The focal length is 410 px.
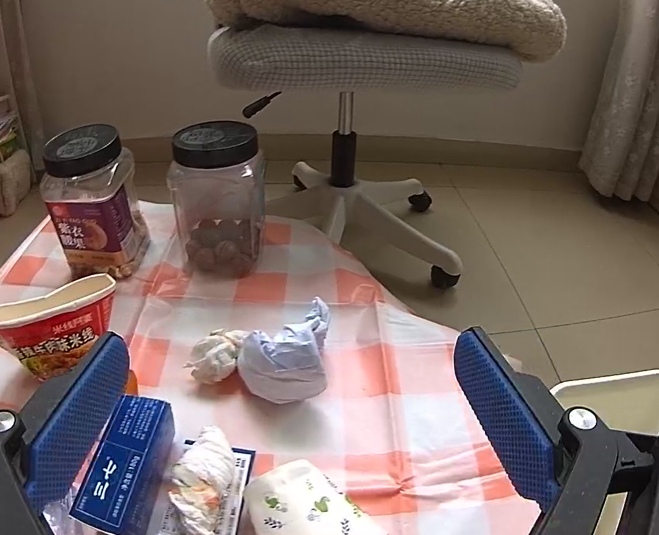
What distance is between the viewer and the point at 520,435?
0.079 meters

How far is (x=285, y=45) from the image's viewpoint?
42.3 centimetres

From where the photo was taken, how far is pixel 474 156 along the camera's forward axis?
1340mm

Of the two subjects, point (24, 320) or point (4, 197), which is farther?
point (4, 197)

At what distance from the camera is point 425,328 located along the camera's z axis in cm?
41.3

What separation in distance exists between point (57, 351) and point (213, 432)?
0.541 feet

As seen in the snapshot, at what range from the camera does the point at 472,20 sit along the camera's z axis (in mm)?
446

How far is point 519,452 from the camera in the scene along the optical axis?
0.257 ft

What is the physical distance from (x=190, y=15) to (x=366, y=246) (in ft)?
2.788

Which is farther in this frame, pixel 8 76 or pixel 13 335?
pixel 8 76

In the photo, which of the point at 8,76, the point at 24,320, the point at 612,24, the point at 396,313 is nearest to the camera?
the point at 24,320

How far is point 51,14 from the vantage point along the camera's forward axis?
34.55 inches

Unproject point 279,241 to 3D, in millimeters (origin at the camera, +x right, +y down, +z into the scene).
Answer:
(-65, -34, 525)

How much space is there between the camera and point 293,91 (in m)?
0.454

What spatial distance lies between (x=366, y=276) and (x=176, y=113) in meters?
1.014

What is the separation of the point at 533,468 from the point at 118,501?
0.247 metres

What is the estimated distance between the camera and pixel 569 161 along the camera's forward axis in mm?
1351

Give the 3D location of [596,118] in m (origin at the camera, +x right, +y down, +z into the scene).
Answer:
(0.960, -0.486, 1.137)

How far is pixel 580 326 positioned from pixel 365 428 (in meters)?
0.699

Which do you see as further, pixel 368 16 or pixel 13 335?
pixel 368 16

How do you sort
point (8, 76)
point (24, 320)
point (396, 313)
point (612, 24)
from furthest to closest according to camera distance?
point (612, 24)
point (8, 76)
point (396, 313)
point (24, 320)

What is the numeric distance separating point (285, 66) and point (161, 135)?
0.965 m

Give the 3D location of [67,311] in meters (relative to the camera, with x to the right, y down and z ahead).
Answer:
(-0.219, 0.043, 0.292)
